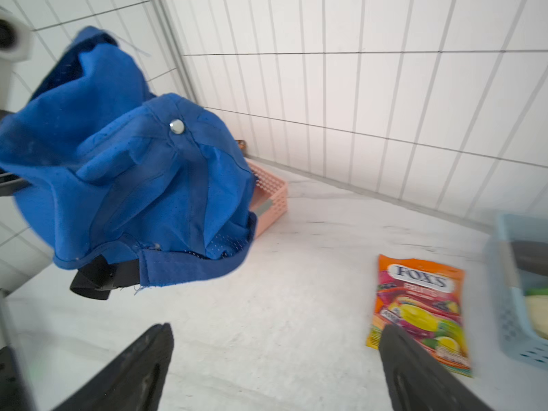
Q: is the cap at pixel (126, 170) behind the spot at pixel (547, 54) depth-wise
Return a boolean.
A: false
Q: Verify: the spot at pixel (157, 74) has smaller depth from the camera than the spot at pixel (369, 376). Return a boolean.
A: false
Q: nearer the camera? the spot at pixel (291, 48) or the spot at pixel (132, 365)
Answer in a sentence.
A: The spot at pixel (291, 48) and the spot at pixel (132, 365) differ in depth, and the closer of them is the spot at pixel (132, 365).
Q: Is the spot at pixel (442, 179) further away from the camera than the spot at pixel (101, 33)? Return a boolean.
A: true
